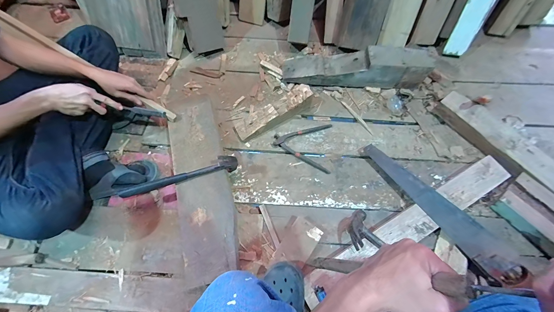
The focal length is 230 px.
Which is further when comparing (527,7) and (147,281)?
(527,7)

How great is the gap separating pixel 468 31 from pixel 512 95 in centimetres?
30.6

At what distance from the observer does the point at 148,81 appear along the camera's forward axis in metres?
0.936

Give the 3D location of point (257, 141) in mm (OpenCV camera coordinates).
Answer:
(-70, -50, 825)

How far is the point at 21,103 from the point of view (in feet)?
1.902

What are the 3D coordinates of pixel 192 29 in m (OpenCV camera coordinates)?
(-0.323, -0.483, 0.892)

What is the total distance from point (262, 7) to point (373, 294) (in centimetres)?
112.6

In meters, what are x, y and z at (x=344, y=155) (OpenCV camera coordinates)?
(0.233, -0.001, 0.810)

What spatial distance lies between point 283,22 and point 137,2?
1.854 ft

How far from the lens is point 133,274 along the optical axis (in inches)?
26.16

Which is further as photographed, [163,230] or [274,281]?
[163,230]

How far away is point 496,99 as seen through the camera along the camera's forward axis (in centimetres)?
88.7

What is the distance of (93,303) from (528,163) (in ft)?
4.374

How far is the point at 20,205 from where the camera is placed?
0.489 m

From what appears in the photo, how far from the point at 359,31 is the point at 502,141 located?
24.19 inches

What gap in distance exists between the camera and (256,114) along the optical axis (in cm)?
81.4

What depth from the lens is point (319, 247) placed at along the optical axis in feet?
2.279

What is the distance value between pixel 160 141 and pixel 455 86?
1152 mm

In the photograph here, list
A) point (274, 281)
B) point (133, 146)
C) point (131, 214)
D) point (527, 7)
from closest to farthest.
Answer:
point (274, 281) → point (131, 214) → point (133, 146) → point (527, 7)

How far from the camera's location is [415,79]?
86.9 cm

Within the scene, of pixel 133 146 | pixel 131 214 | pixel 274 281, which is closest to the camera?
pixel 274 281

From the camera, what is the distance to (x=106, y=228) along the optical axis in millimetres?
713

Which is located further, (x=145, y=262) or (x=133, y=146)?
(x=133, y=146)
